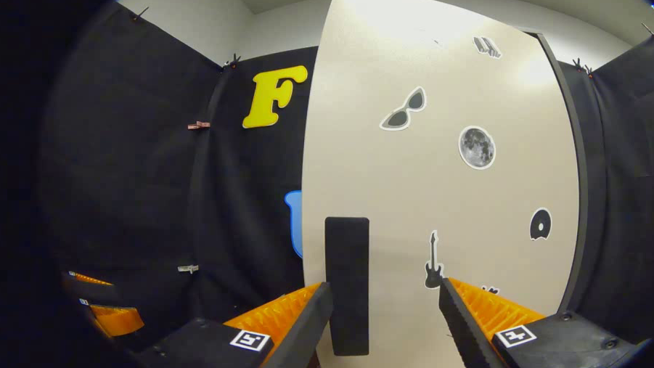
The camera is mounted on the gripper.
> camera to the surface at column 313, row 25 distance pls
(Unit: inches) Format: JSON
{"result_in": 38}
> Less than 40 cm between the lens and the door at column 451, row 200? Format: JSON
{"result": true}
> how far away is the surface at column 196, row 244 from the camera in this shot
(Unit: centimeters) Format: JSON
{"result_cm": 70}
